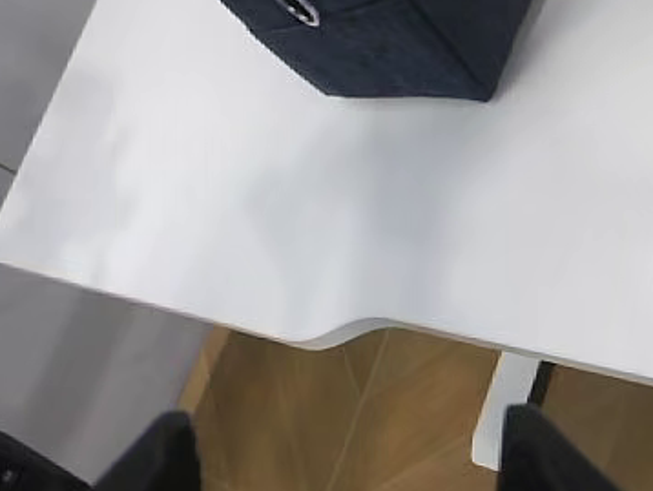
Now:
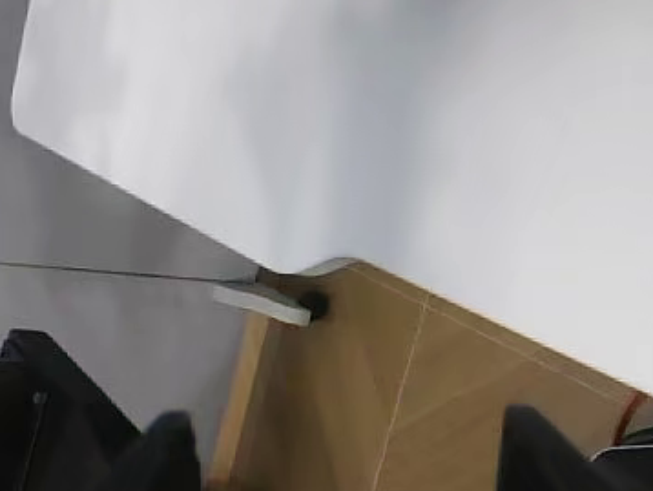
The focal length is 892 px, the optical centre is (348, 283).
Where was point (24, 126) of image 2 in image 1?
[2, 255]
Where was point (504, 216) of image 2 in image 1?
[522, 267]
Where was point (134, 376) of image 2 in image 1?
out of view
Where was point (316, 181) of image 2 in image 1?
[337, 262]
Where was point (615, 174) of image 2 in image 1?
[621, 224]
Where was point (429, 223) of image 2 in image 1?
[451, 281]
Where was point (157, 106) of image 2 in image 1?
[168, 222]
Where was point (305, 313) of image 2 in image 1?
out of view
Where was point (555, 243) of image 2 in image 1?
[570, 281]
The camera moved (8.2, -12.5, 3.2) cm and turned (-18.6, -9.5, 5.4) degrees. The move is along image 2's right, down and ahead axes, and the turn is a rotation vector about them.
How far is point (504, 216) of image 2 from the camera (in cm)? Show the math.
Match in image 1: (522, 267)
Lens distortion: small
Without the rotation = (522, 267) rotated by (18.6, 9.5, -5.4) degrees = (683, -71)
Disparity in y = -71 − 216 = -287 px
Pixels from centre = -71 − 283 = -354 px
Depth = (focal length × move down − pixels from centre × move ahead) / disparity = (892 × (-12.5) − (-354) × 3.2) / (-287) = (-11150 − (-1132.8)) / (-287) = -10017.2 / (-287) = 34.9 cm
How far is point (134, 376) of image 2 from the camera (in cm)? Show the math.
Match in image 1: out of view, so can't triangulate
Depth ≈ 156.0 cm
